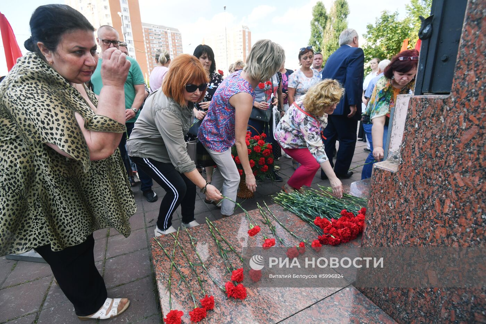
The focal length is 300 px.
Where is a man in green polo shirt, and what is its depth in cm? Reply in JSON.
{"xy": [130, 100], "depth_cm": 295.1}
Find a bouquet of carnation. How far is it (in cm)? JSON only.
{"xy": [256, 156], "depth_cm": 282.9}
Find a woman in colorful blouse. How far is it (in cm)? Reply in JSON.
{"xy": [236, 119], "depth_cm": 203.2}
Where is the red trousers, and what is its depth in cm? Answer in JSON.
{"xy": [303, 168], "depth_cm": 253.8}
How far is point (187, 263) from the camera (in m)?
1.692
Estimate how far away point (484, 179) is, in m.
1.050
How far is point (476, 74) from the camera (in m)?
1.039
